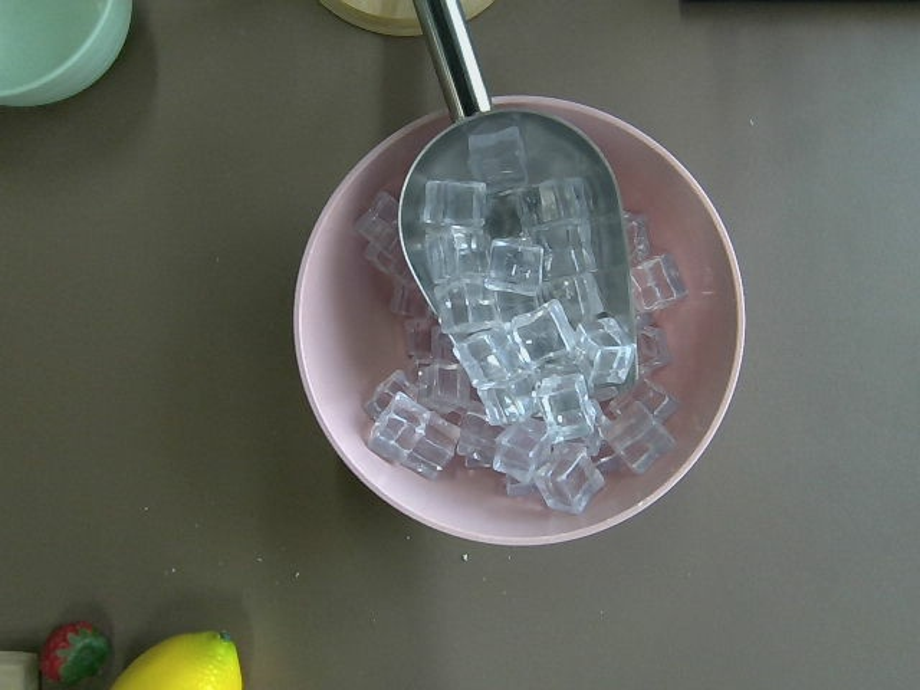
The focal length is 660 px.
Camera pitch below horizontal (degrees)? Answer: Approx. 87°.
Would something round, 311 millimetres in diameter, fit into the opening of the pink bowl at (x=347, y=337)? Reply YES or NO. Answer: NO.
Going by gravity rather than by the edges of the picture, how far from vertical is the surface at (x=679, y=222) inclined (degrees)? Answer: Approx. 11°.
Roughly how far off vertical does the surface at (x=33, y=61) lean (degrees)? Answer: Approx. 81°.
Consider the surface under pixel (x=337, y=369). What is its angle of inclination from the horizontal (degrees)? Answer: Approx. 75°.
